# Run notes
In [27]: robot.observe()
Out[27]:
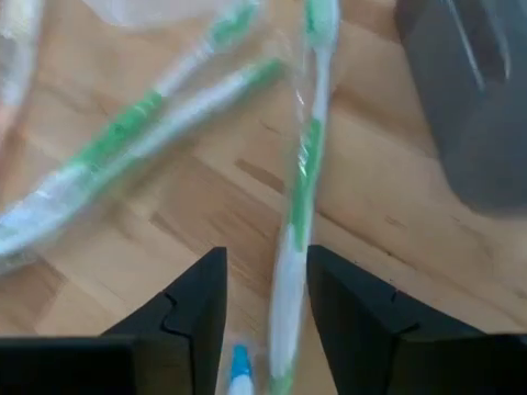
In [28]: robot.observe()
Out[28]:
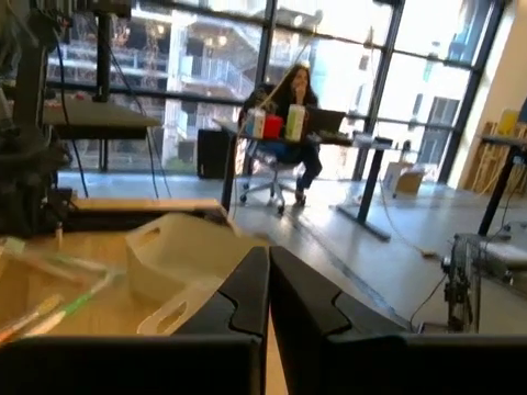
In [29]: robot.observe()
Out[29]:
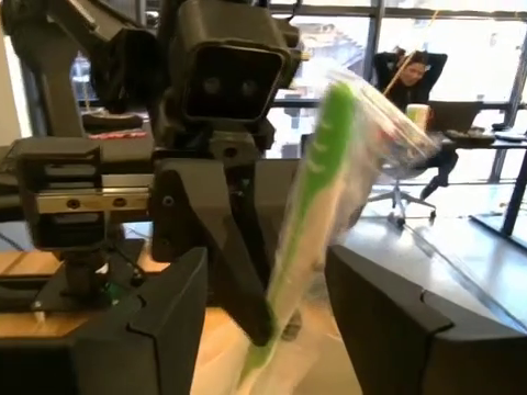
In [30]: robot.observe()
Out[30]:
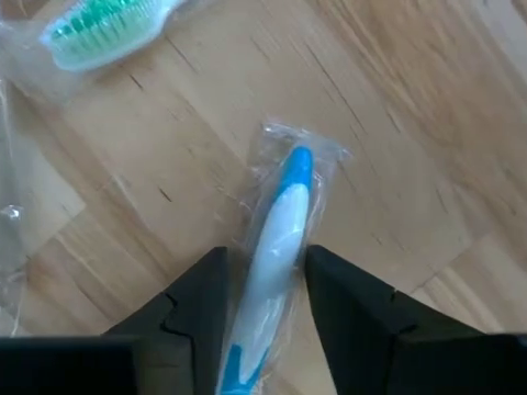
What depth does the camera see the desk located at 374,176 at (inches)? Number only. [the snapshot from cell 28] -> 128.8
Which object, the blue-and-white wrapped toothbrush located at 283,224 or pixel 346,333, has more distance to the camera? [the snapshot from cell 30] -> blue-and-white wrapped toothbrush located at 283,224
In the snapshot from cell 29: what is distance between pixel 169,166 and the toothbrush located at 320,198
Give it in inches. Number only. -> 2.9
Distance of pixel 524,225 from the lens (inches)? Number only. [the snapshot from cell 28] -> 141.8
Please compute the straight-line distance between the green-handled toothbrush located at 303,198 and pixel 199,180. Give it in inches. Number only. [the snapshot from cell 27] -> 2.0
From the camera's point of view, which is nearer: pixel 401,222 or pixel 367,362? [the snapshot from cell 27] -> pixel 367,362
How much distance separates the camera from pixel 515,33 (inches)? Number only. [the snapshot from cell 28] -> 169.8
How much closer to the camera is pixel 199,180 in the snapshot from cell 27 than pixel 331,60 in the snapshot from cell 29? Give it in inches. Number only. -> 121.7
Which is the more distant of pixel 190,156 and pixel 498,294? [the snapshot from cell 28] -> pixel 190,156
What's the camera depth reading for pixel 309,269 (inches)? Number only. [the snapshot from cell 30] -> 3.9
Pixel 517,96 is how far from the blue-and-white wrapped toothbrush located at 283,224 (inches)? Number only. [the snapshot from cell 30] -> 2.9
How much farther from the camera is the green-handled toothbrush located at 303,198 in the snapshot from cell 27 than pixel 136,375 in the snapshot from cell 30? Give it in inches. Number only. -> 4.9
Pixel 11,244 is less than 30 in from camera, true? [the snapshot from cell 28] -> Yes
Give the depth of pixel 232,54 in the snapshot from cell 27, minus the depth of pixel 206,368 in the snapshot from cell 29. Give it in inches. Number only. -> -6.6
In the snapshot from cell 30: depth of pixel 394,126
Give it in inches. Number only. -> 4.0
